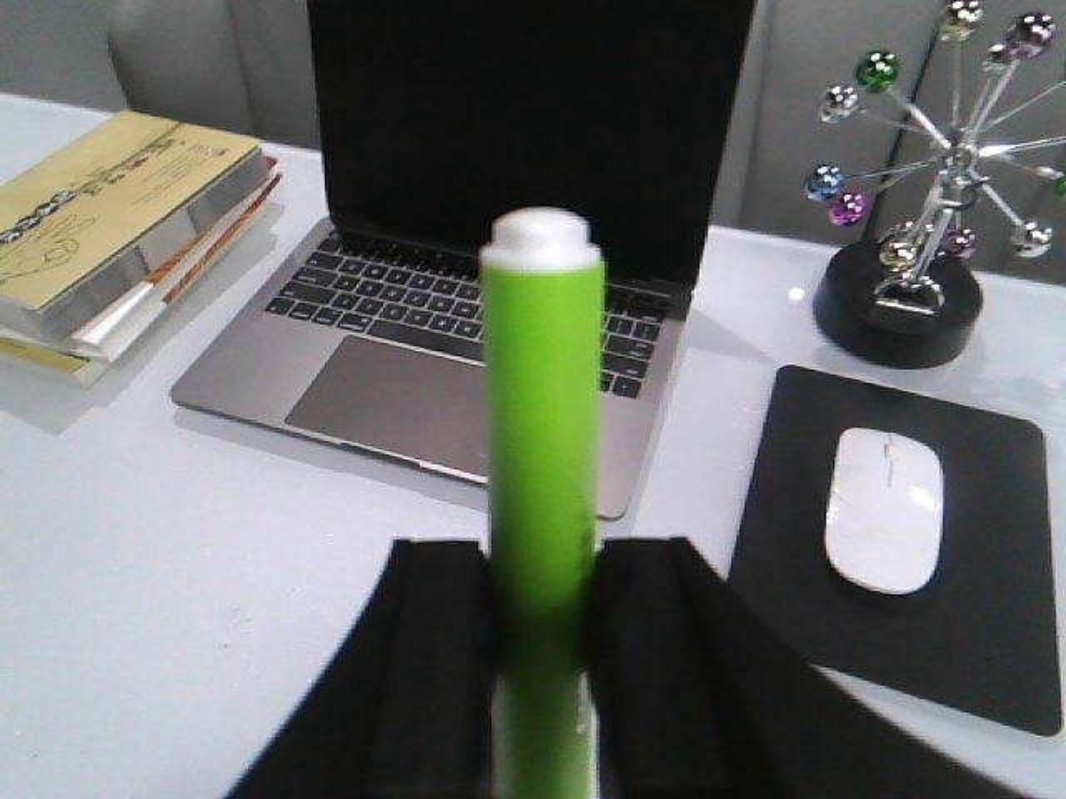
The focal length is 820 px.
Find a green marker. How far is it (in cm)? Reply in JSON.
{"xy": [542, 270], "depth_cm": 8.9}
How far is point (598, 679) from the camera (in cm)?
9.4
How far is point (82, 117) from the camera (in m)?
0.790
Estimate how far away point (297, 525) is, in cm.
47.1
